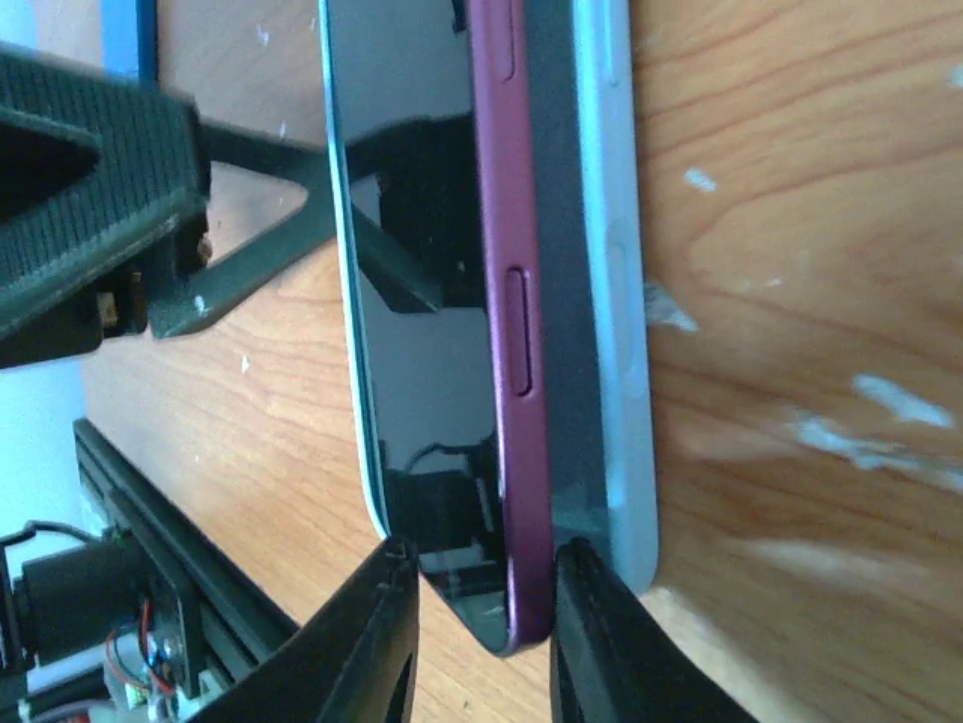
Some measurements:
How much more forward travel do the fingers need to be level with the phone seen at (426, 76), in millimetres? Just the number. 41
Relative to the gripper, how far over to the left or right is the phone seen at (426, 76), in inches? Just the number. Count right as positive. -0.4
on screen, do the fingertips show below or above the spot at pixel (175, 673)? above
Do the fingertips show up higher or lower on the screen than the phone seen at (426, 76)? lower
